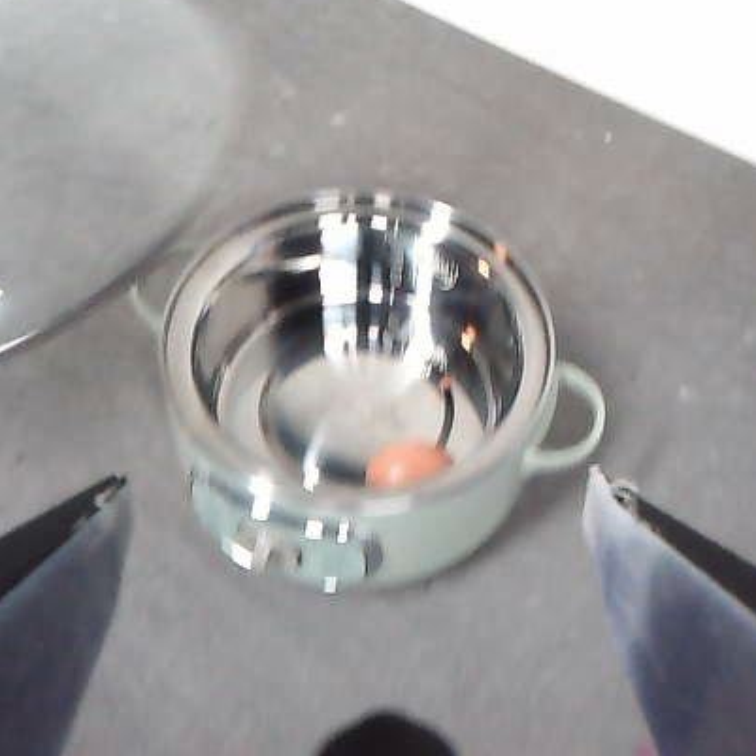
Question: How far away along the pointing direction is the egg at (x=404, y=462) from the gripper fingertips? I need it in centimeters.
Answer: 34.9 centimeters

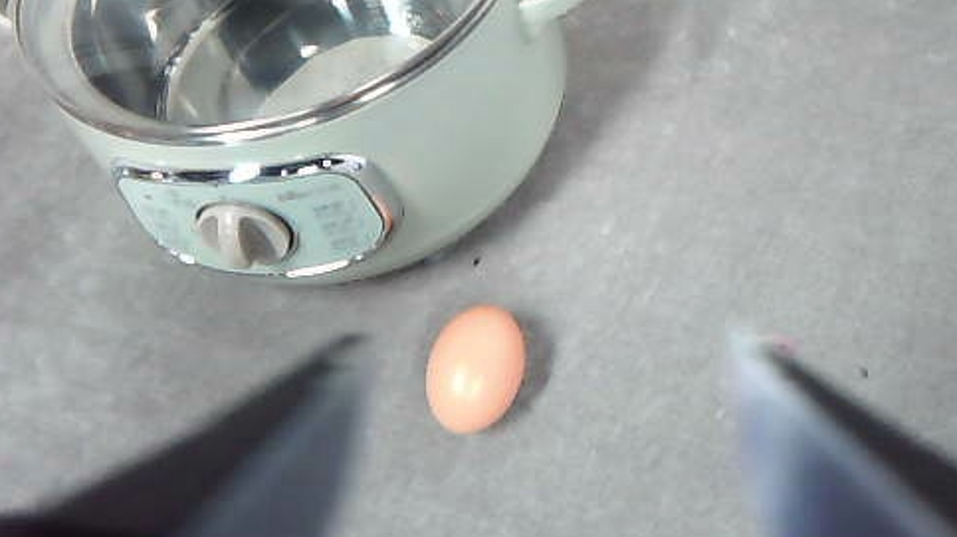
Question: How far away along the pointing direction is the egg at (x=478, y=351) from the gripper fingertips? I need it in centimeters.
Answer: 22.3 centimeters

